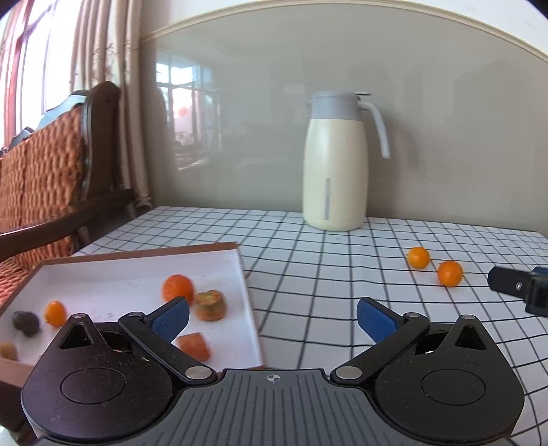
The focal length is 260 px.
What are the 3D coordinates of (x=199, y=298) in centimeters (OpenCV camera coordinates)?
(-8.0, 6.8, 26.4)

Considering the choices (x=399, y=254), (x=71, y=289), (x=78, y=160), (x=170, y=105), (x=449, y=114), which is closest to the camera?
(x=71, y=289)

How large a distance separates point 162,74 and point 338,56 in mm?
488

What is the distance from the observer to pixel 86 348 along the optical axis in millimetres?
59

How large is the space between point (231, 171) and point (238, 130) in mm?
109

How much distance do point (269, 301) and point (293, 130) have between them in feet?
1.408

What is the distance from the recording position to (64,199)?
529 mm

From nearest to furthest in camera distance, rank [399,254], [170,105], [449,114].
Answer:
[399,254]
[449,114]
[170,105]

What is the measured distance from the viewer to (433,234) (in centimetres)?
46.4

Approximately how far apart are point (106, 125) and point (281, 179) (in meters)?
0.525

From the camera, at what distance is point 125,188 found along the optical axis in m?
0.670

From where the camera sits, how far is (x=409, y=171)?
1.742 feet

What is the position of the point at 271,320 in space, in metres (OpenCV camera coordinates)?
(-0.002, 0.091, 0.266)

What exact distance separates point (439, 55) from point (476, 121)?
0.183 meters

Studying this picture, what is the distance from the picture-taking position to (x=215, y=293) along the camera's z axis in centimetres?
27.0

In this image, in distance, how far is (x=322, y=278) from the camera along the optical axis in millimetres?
339

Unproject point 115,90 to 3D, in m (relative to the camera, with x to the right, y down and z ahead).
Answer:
(-0.464, -0.427, 0.553)

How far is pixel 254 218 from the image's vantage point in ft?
1.873

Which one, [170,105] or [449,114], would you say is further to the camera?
[170,105]

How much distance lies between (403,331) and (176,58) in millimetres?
789

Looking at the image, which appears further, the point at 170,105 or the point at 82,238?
the point at 170,105

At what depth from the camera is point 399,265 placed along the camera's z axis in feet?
1.183

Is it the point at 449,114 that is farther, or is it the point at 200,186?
the point at 200,186
